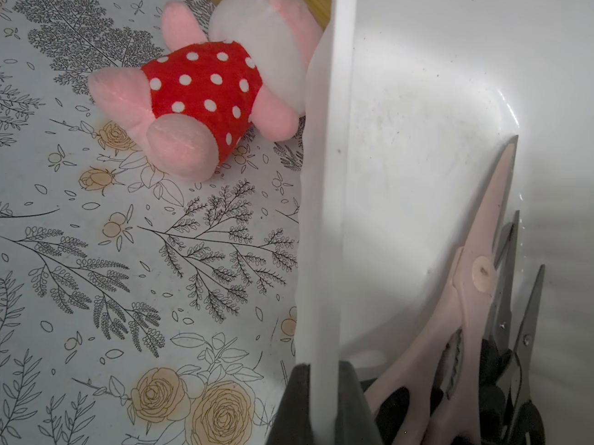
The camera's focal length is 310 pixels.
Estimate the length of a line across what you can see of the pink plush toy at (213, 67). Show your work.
Physical size ~ 12.7 cm
Opposite edges: (163, 13), (281, 140)
Size in the image = sqrt((281 - 163)**2 + (140 - 13)**2) = 173 px
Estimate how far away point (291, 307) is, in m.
0.23
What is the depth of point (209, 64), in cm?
20.9
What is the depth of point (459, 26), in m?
0.15
